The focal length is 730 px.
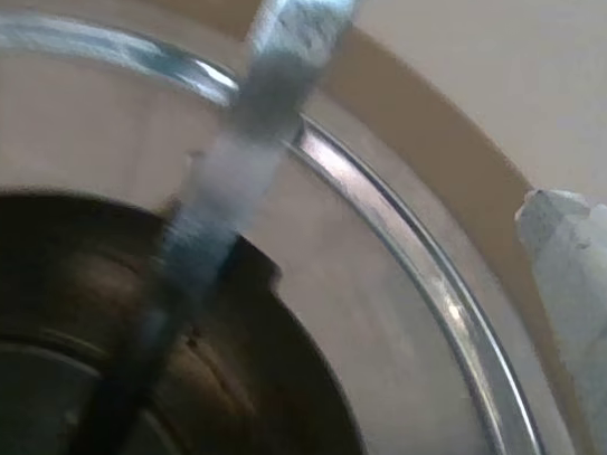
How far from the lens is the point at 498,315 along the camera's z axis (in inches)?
8.25

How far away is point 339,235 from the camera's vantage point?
20.7cm

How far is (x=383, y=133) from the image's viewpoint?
0.764ft

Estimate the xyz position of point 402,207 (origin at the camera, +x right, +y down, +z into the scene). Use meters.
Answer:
(0.027, -0.006, 0.215)

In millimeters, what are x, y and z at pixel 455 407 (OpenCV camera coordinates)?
(39, 47, 197)

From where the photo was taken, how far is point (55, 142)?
186mm

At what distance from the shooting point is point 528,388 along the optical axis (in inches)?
7.91

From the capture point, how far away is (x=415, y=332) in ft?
0.662

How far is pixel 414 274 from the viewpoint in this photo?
0.208 m

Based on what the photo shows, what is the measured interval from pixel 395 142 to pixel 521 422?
8.9 cm

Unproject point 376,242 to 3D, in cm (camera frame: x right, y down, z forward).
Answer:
(1.9, 0.4, 20.9)

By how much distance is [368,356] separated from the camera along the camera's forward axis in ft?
0.641

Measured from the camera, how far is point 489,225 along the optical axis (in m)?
0.230
